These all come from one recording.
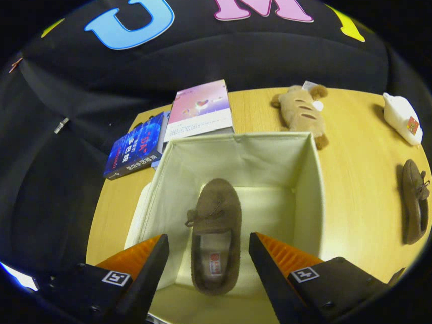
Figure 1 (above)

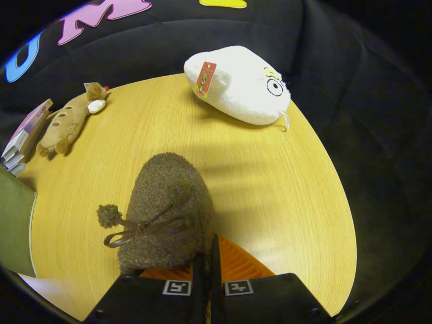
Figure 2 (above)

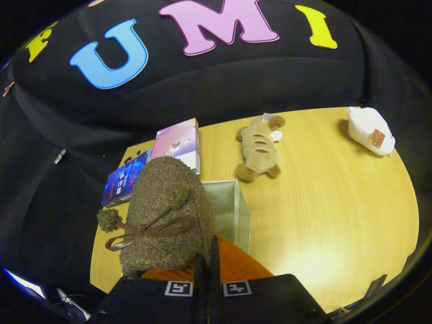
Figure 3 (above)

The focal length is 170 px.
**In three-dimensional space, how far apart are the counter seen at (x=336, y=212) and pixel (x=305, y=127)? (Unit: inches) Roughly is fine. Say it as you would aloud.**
fourteen inches

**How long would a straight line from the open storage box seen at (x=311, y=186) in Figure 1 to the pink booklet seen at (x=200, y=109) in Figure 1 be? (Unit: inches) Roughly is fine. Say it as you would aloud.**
thirteen inches

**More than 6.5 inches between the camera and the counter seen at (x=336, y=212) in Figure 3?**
yes

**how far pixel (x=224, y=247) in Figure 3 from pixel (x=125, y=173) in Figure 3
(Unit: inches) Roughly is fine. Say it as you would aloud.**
twenty-two inches

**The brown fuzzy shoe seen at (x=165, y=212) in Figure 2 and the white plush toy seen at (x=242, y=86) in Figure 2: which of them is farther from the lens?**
the white plush toy

